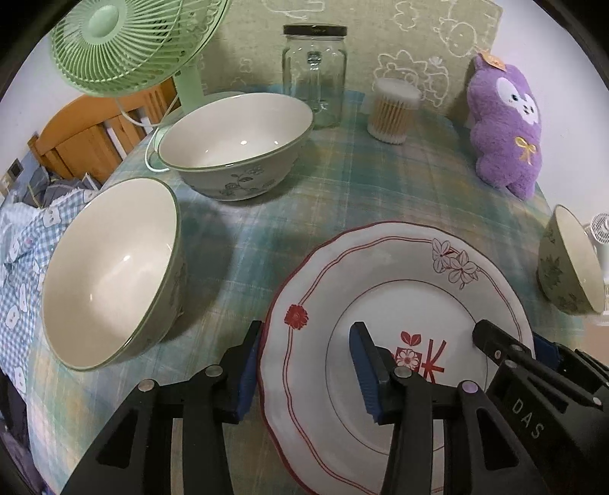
**Question:** Please determine how far apart the plate located at x=400, y=289 and the surface at x=359, y=91 are. Use cm. Answer in JSON.
**Answer:** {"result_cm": 34.3}

**Question:** Tell me how far into the scene the plate located at x=400, y=289 sits, measured from the camera. Use cm. Answer in JSON.
**Answer:** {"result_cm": 14.6}

**Question:** If I'm looking through this camera, how far away is the surface at x=332, y=121? Use cm. Answer in JSON.
**Answer:** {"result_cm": 25.3}

